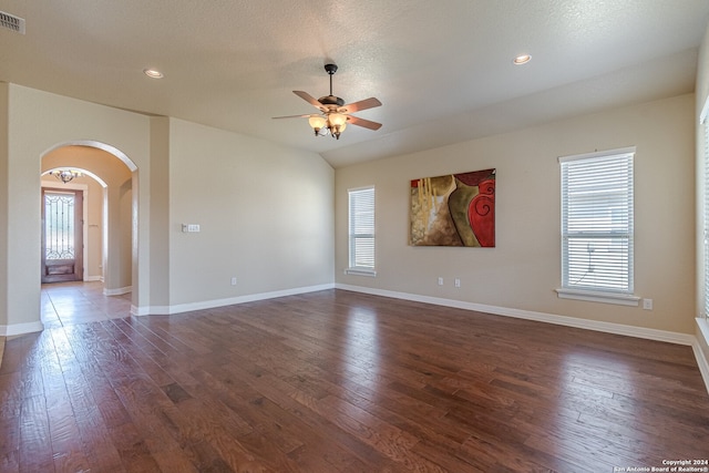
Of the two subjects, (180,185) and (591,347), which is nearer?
(591,347)

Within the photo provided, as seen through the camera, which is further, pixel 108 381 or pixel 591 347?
pixel 591 347

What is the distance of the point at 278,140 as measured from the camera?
6.13 metres

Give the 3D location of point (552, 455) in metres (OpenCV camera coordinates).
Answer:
(1.08, 1.20, 1.79)

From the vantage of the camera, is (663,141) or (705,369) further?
(663,141)

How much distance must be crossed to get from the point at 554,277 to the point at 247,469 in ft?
14.4

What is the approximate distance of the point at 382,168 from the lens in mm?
6609

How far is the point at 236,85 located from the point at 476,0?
2712mm

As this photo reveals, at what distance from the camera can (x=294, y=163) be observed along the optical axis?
6.67m

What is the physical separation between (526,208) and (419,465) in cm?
407

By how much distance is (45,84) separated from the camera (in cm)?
388

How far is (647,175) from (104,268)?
9.27m

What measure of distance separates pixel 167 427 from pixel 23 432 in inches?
33.3

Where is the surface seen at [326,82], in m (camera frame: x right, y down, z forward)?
(-0.33, -1.78, 3.79)

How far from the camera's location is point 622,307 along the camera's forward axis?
4.02 m

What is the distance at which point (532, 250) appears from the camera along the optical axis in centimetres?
471

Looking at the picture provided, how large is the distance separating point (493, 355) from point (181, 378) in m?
2.92

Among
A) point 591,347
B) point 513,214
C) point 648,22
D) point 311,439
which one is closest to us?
point 311,439

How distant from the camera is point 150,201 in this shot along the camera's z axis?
4.99 m

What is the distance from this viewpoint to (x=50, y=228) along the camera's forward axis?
8.25 metres

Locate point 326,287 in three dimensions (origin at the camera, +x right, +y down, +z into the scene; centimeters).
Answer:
(-63, 114, 734)

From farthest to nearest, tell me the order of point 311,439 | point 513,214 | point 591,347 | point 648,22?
point 513,214 > point 591,347 > point 648,22 > point 311,439

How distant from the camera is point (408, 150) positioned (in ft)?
19.9
